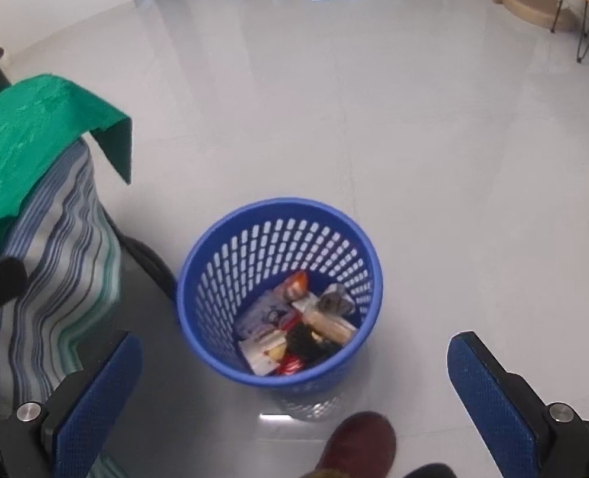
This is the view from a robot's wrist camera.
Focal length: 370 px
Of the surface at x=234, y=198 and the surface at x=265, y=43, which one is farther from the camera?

The surface at x=265, y=43

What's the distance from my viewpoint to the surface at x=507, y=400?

About 7.1 cm

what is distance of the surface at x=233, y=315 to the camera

About 58.9 cm

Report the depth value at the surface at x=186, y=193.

About 89.3 cm

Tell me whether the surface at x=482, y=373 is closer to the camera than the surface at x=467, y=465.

Yes

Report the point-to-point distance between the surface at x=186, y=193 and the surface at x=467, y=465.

About 85.8 cm

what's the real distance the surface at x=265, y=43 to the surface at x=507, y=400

About 147.2 cm

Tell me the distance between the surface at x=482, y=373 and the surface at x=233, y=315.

About 53.5 cm

